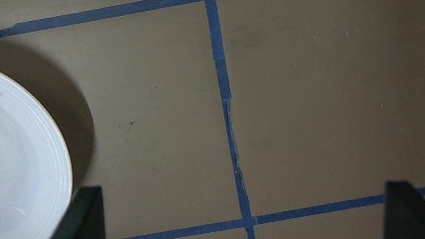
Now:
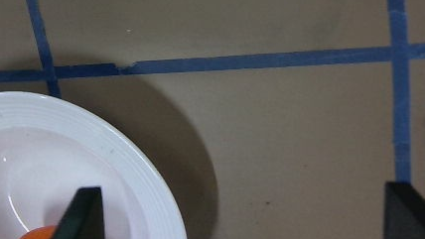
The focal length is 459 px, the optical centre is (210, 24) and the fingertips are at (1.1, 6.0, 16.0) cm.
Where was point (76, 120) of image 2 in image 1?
out of view
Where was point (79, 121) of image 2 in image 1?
out of view
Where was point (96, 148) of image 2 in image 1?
out of view
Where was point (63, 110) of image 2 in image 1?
out of view
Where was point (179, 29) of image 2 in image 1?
out of view
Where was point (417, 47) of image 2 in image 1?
out of view
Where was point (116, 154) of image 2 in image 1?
[4, 95]
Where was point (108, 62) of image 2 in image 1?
out of view
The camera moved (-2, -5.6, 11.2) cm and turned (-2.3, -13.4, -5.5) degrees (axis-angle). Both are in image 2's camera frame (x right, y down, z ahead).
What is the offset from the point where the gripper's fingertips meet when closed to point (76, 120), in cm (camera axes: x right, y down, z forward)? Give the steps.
Match in image 1: out of view, so can't triangulate
Depth ≈ 31.0 cm
Right of the camera = (x - centre x) · depth / focal length = (76 - 210) · 31.0 / 459 = -9.1 cm
Down from the camera = (y - centre y) · depth / focal length = (120 - 24) · 31.0 / 459 = 6.5 cm
Offset = (right, down, depth) - fingertips = (-9.1, 6.5, 31.0) - (1.1, 6.0, 16.0) = (-10.2, 0.5, 15.0) cm
Would closing now pinch that exact spot? no
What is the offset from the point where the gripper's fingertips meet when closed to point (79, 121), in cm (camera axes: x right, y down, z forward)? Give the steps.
Match in image 1: out of view, so can't triangulate
Depth ≈ 31.0 cm
Right of the camera = (x - centre x) · depth / focal length = (79 - 210) · 31.0 / 459 = -8.8 cm
Down from the camera = (y - centre y) · depth / focal length = (121 - 24) · 31.0 / 459 = 6.6 cm
Offset = (right, down, depth) - fingertips = (-8.8, 6.6, 31.0) - (1.1, 6.0, 16.0) = (-9.9, 0.6, 15.0) cm
Would closing now pinch that exact spot? no
